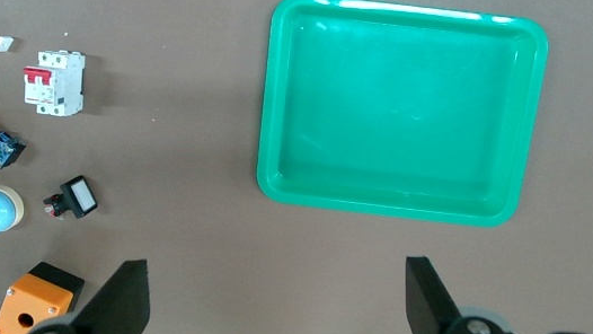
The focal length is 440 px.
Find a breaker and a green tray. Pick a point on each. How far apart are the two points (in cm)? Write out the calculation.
Breaker: pixel (53, 82), depth: about 51.0 cm
Green tray: pixel (399, 107), depth: about 56.1 cm
Offset in the image plane: about 41.8 cm
Depth offset = 56.1 - 51.0 = 5.1 cm
Straight-line distance = sqrt(offset in the image plane^2 + depth offset^2) = sqrt(41.8^2 + 5.1^2) = 42.1 cm
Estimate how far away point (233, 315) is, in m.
0.619
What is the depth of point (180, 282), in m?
0.615
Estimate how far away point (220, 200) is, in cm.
59.2
